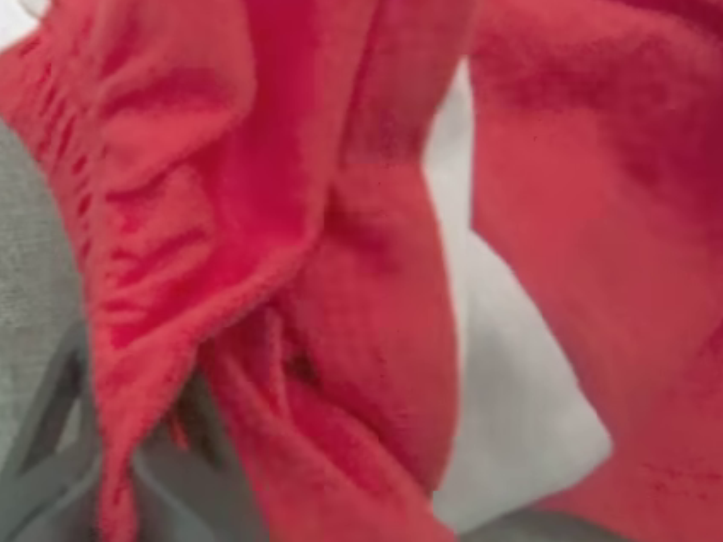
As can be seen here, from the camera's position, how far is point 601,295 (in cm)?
15.3

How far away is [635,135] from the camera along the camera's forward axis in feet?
0.553

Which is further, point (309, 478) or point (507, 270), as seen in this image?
point (507, 270)

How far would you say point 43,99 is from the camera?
100mm

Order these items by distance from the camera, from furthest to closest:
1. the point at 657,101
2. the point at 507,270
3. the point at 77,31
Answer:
the point at 657,101 > the point at 507,270 > the point at 77,31

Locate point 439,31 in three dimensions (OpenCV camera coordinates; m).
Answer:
(0.009, -0.029, 0.109)

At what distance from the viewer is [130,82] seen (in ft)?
0.299

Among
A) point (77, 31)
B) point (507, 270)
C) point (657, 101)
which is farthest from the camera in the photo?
point (657, 101)

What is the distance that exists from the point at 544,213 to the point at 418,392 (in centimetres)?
5.1

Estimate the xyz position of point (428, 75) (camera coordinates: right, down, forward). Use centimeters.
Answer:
(0.8, -2.4, 11.1)

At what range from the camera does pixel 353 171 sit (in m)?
0.111

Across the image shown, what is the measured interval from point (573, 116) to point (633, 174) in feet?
0.055

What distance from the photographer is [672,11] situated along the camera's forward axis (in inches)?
6.53

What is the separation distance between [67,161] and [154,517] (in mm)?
47

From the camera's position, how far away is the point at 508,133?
0.156m

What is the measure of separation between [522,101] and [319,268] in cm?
6.6

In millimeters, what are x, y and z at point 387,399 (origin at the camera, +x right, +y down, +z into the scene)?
(3, 17, 111)

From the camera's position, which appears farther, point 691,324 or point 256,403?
point 691,324

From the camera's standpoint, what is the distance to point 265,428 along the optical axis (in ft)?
0.336

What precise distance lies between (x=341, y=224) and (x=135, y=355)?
35mm

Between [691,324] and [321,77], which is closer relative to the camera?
[321,77]

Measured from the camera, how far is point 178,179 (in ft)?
0.309
